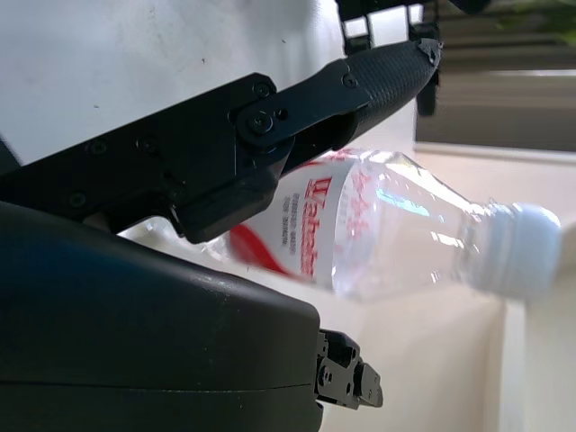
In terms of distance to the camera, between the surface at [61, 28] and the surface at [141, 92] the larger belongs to the surface at [141, 92].
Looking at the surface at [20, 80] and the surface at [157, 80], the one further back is the surface at [157, 80].
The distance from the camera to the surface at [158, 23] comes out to 161 mm.
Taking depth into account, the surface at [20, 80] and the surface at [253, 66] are 135 mm apart.
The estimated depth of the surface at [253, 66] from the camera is 226 mm.
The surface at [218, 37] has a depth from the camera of 194 mm.
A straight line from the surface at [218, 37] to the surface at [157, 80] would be 51 mm long.
